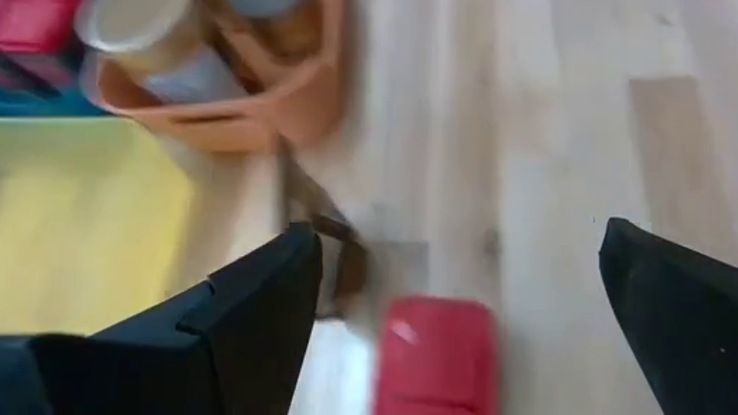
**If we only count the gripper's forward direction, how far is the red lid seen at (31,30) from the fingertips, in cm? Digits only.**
21.2

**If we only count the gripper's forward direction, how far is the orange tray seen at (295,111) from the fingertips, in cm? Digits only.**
17.7

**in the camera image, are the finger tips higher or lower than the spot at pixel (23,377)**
higher

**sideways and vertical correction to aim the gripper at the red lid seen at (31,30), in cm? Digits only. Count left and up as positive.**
(26.4, 3.7)

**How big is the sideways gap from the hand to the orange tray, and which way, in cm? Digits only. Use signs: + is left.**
8.5

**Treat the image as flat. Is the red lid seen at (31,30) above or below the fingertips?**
above

